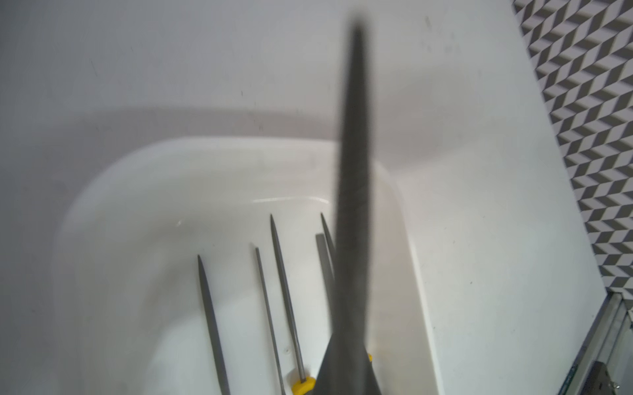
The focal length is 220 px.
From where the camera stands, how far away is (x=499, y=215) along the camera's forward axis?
1.111 ft

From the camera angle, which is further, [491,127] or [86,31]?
[491,127]

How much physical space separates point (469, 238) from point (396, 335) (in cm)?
18.6

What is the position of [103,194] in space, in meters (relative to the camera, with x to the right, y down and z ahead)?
(-0.143, -0.008, 0.138)

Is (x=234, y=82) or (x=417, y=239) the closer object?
(x=234, y=82)

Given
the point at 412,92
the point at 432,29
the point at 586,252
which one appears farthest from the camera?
the point at 586,252

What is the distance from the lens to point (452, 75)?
34.8 cm

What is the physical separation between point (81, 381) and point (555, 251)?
0.613 m

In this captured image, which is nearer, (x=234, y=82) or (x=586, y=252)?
(x=234, y=82)

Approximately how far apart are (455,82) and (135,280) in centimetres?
44.4

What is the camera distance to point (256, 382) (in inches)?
6.31

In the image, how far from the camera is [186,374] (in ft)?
0.468

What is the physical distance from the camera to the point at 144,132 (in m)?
0.155

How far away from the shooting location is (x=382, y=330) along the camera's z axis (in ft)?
0.642

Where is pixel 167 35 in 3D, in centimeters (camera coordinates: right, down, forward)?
(-12.9, -12.8, 17.4)

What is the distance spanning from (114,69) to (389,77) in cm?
26.7

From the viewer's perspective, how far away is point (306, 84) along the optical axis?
0.224 metres

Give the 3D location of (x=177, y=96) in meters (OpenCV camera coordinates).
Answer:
(-0.118, -0.081, 0.169)

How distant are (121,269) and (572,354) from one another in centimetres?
61.9

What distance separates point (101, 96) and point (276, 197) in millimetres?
131

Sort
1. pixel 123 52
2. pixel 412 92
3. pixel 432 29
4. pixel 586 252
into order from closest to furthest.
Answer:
pixel 123 52, pixel 412 92, pixel 432 29, pixel 586 252

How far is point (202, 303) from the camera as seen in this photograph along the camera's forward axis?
0.153 metres

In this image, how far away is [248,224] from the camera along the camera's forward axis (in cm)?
17.5
